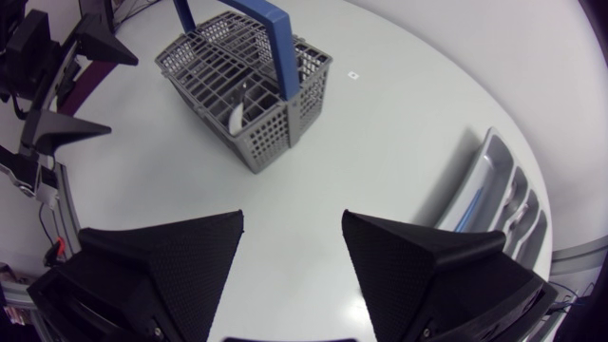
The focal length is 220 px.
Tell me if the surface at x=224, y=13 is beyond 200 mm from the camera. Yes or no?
yes
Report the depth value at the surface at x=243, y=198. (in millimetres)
292 mm
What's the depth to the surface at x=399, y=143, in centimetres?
31.6 cm
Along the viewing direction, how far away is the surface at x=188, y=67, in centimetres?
23.4 cm
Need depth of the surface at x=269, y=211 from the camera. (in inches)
11.2 in
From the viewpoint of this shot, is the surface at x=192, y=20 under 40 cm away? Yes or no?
yes
